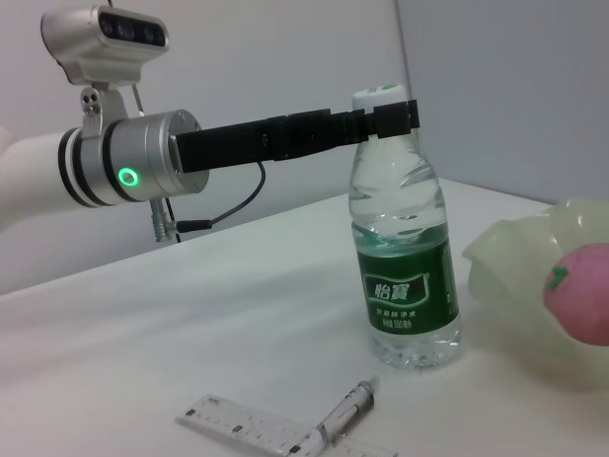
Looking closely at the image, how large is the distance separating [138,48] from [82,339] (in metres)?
0.278

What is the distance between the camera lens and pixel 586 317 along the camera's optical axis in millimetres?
346

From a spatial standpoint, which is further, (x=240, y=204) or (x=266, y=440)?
(x=240, y=204)

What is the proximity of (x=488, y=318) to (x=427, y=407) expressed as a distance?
11.1cm

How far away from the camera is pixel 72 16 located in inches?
13.59

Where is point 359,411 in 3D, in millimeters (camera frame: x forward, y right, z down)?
(346, 32, 106)

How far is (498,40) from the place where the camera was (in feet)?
2.080

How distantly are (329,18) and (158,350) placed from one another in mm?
496

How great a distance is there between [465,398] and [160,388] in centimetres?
21.1

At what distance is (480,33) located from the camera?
65.7 centimetres

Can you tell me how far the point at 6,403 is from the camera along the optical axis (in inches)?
17.66

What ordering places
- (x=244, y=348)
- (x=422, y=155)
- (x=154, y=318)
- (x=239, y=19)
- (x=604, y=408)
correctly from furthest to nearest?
1. (x=239, y=19)
2. (x=154, y=318)
3. (x=244, y=348)
4. (x=422, y=155)
5. (x=604, y=408)

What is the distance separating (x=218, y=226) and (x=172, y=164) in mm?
460

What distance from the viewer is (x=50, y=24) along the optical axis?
34.8cm

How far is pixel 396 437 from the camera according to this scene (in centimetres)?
32.7

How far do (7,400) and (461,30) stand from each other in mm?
583

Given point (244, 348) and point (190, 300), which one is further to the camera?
point (190, 300)

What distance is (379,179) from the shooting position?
0.354 meters

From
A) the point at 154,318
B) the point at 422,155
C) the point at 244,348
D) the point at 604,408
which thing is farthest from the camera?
the point at 154,318

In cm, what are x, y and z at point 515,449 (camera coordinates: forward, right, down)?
(30.1, 10.6, 11.1)

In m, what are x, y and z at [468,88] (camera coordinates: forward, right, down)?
(0.703, 0.192, -0.165)

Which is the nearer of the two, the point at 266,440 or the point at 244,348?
the point at 266,440

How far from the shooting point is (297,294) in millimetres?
534
